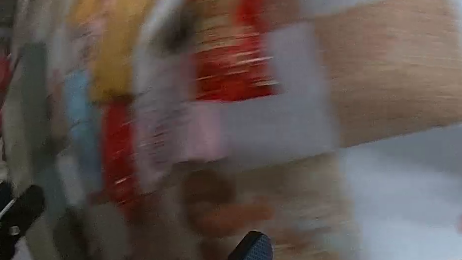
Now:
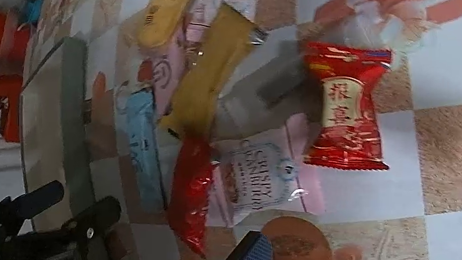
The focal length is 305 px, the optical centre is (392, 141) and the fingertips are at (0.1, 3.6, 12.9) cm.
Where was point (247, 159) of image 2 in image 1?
[153, 110]
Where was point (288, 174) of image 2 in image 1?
[182, 118]
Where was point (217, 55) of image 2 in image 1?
[126, 14]
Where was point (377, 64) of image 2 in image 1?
out of view
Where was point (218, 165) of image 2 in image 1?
[133, 125]
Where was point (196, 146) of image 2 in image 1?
[115, 110]
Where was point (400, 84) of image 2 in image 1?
out of view
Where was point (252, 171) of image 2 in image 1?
[157, 123]
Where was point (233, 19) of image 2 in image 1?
out of view
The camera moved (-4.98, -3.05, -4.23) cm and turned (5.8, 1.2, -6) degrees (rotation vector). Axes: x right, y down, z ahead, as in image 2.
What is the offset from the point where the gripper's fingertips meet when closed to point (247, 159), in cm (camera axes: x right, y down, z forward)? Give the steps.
In image 1: (153, 110)
Lens distortion: too large to triangulate
Depth ≈ 18.0 cm
Right of the camera ≈ -9.4 cm
Down from the camera ≈ 1.2 cm
Offset = (right, down, depth) - fingertips = (-9.4, 1.2, 18.0) - (0.1, 3.6, 12.9) = (-9.5, -2.4, 5.1) cm
Would closing now pinch that exact spot? no
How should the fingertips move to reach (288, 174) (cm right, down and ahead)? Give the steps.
In image 1: (182, 118)
Lens distortion: too large to triangulate
Depth ≈ 17.7 cm
Right of the camera ≈ -6.4 cm
Down from the camera ≈ 2.1 cm
Offset = (right, down, depth) - fingertips = (-6.4, 2.1, 17.7) - (0.1, 3.6, 12.9) = (-6.5, -1.5, 4.8) cm
Would closing now pinch that exact spot? no
